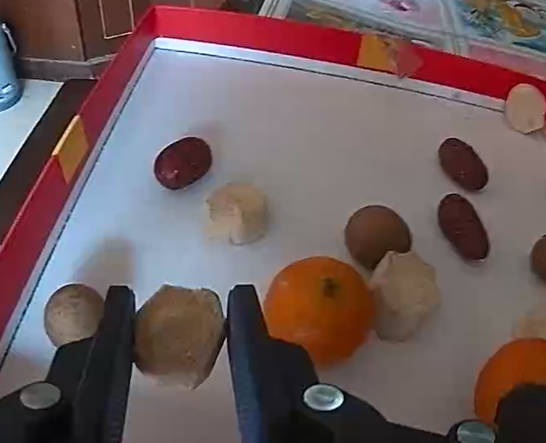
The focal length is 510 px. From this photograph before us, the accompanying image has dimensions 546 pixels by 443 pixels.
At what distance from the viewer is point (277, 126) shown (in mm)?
248

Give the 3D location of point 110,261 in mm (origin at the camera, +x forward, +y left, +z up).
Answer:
(183, 60, -16)

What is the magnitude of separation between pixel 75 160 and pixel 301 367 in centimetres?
14.1

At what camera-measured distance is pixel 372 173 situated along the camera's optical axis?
235mm

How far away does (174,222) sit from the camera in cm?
20.0

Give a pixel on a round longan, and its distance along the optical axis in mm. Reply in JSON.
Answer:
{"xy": [72, 315], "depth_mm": 149}

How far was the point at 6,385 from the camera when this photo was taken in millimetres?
144

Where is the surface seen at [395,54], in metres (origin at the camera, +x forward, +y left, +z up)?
(0.277, -0.074, 0.094)

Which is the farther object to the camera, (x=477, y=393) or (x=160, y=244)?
(x=160, y=244)

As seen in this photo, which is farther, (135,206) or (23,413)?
(135,206)

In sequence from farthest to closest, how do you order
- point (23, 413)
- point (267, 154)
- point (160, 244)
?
point (267, 154) → point (160, 244) → point (23, 413)

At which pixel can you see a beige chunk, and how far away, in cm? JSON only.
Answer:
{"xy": [179, 334], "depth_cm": 11.0}

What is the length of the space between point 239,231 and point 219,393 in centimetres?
6.2

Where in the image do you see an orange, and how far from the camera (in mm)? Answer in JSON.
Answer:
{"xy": [319, 309], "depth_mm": 147}

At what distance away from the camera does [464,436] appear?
75mm

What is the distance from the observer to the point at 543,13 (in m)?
0.44

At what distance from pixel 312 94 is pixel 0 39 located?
1.42 meters

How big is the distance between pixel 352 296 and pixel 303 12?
26.3 centimetres

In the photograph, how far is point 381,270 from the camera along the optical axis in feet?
0.57

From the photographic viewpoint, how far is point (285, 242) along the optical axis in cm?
20.0
